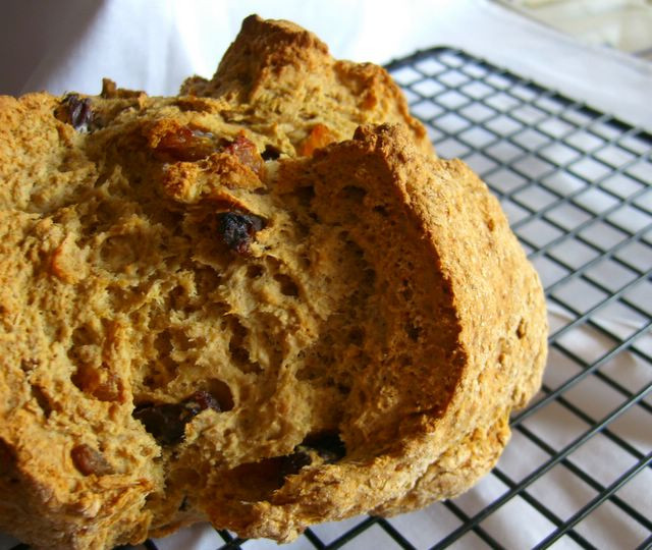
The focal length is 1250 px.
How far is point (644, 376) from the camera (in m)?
0.39
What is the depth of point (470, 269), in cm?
30.5
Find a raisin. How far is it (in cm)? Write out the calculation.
Location: (173, 417)
Opposite edges: (145, 428), (216, 400)
Apparent size = √((216 − 145)² + (428 − 400)²) = 76 px
Real size ≈ 1.8 cm
Depth = focal length × real size ÷ apparent size = 1250 × 1.8 ÷ 76 = 29.6 cm
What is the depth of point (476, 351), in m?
0.30
